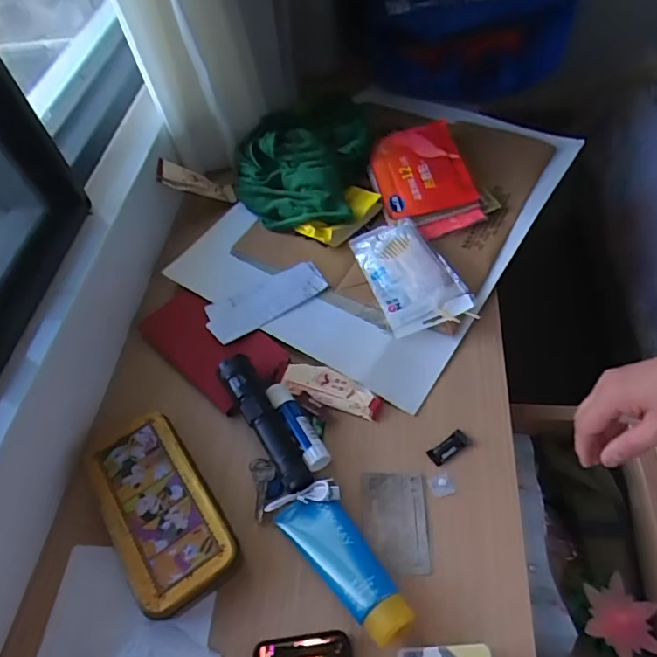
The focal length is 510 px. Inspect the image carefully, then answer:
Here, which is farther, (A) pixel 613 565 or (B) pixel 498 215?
(B) pixel 498 215

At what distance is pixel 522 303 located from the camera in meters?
0.987

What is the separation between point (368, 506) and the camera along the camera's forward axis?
0.479 metres

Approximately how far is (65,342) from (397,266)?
396 mm

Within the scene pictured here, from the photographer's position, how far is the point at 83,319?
1.964 ft

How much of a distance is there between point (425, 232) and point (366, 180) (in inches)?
5.06

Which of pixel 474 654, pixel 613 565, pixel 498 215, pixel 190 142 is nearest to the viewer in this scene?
pixel 474 654

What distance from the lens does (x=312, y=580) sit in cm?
44.6

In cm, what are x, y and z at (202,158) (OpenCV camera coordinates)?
(-18.5, -25.0, 75.0)

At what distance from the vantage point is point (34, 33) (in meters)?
1.348

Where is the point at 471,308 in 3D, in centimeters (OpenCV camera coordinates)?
(15.8, -2.2, 56.5)

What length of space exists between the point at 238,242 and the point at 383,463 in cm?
35.3

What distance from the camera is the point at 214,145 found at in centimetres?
73.7

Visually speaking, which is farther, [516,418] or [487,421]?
[516,418]

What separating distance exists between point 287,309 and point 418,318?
151mm

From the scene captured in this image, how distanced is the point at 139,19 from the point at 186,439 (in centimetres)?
48.7

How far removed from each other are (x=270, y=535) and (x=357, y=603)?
103 millimetres

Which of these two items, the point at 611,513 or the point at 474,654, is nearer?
the point at 474,654

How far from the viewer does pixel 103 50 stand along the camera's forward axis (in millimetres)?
703

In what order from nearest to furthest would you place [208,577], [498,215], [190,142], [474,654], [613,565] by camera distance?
[474,654] < [208,577] < [613,565] < [498,215] < [190,142]

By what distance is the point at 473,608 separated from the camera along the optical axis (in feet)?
1.397

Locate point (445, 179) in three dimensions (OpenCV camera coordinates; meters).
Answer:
(0.155, -0.199, 0.680)

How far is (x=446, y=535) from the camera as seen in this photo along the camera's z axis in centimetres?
46.0
